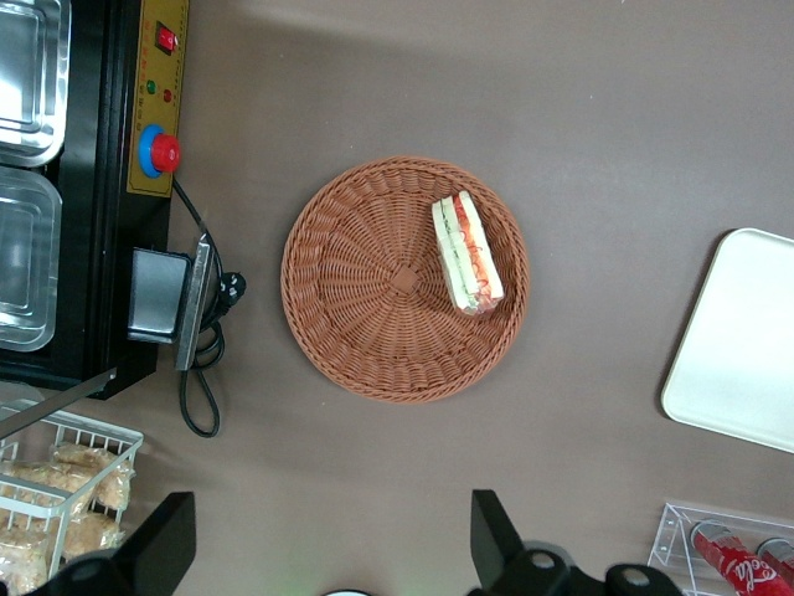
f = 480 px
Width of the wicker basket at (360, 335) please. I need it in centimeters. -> 29.4
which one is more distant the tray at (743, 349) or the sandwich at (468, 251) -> tray
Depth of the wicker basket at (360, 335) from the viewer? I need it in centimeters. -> 61.3
